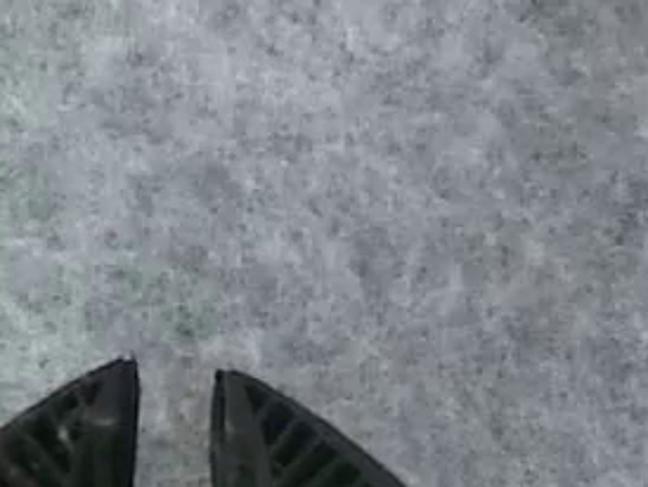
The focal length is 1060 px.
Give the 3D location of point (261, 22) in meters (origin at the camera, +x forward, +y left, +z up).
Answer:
(0.144, 0.009, 0.030)

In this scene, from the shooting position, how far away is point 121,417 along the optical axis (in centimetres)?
11.7

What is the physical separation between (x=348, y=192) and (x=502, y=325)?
0.028m

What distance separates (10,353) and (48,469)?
0.030m

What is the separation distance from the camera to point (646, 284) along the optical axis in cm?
15.4

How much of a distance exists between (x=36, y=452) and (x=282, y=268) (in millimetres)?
44

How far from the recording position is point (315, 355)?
14.3cm

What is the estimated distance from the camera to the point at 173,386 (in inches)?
5.46

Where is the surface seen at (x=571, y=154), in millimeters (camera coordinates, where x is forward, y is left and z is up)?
(152, -35, 13)

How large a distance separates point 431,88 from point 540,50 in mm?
17

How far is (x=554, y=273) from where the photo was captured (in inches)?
5.95

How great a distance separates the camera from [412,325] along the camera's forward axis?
5.75 inches

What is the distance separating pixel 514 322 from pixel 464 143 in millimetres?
26

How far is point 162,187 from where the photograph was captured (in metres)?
0.140

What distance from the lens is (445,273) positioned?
147 millimetres

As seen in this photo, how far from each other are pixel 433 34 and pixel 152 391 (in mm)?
62

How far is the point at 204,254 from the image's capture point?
141mm

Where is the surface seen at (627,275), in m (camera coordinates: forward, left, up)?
(0.153, -0.043, -0.004)
